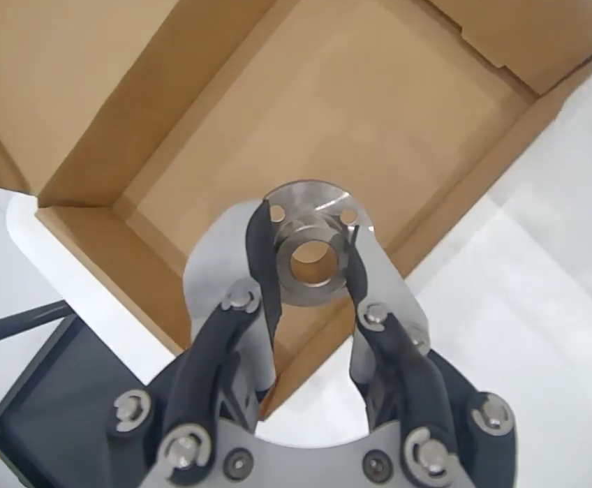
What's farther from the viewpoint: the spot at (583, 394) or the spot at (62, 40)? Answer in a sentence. Checking the spot at (583, 394) against the spot at (62, 40), the farther from the camera turns out to be the spot at (583, 394).
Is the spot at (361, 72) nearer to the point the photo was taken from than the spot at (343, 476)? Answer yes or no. No
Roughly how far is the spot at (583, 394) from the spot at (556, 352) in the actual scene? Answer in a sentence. Measured in 3D, the distance from the spot at (583, 394) to the spot at (556, 352) is 0.044 m.
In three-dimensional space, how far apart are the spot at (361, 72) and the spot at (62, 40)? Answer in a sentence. The distance of the spot at (361, 72) from the spot at (62, 40) is about 0.214 m.
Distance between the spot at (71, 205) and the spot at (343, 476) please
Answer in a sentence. A straight line from the spot at (71, 205) to the spot at (343, 476) would be 0.256 m long.
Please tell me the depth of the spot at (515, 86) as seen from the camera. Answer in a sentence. Measured from the camera, the spot at (515, 86) is 0.236 m away.
